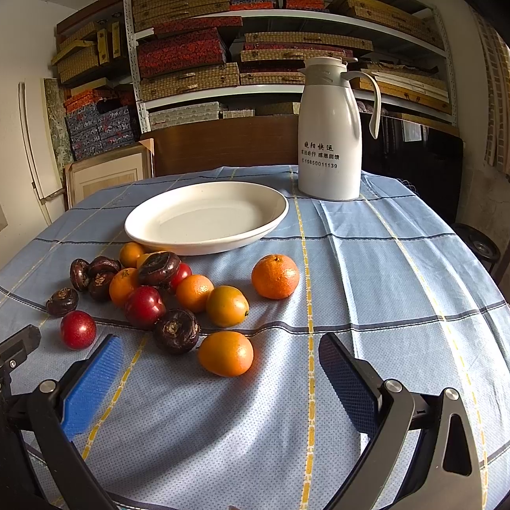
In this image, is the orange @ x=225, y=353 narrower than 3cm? No.
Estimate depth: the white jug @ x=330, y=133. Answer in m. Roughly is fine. The depth is 0.36m.
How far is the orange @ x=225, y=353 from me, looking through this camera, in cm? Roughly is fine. Roughly 16cm from the viewpoint.
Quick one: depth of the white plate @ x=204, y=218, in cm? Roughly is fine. About 40cm.
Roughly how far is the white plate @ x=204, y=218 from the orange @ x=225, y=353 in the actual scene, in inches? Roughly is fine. roughly 11in
